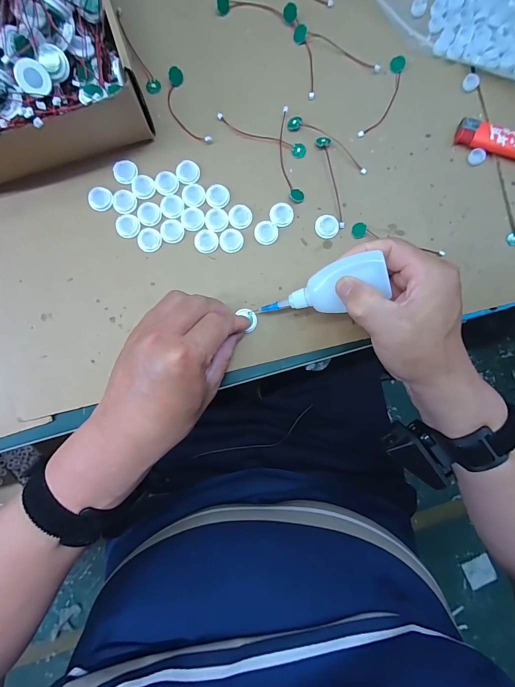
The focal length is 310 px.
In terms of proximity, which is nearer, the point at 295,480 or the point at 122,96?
the point at 122,96

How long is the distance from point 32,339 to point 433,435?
378mm

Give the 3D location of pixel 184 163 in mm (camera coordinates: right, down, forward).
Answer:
(-71, -176, 304)

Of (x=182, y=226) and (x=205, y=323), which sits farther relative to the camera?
(x=182, y=226)

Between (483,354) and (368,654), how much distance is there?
108.1cm

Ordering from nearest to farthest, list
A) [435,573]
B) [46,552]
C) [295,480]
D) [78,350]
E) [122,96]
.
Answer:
[46,552] → [122,96] → [78,350] → [295,480] → [435,573]

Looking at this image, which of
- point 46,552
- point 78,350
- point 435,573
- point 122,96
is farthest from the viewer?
point 435,573

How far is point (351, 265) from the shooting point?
248 millimetres

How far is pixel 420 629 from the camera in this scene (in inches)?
8.85

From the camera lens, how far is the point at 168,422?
0.770 ft

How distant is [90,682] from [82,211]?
0.374m

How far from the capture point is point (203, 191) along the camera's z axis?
0.304m

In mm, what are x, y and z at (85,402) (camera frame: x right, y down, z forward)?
(-162, 56, 293)

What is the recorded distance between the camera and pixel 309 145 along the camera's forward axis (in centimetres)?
30.9

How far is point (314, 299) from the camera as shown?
263mm

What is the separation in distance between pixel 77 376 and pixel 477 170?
43.9cm

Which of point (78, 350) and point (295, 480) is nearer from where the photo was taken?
point (78, 350)

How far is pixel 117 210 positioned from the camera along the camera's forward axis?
30.2 centimetres

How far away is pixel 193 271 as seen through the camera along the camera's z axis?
0.303 meters

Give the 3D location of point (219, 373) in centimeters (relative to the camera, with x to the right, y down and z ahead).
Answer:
(-3.3, 2.6, 27.2)

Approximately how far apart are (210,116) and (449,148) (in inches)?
9.50

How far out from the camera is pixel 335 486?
1.287 ft

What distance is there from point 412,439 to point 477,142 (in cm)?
29.1
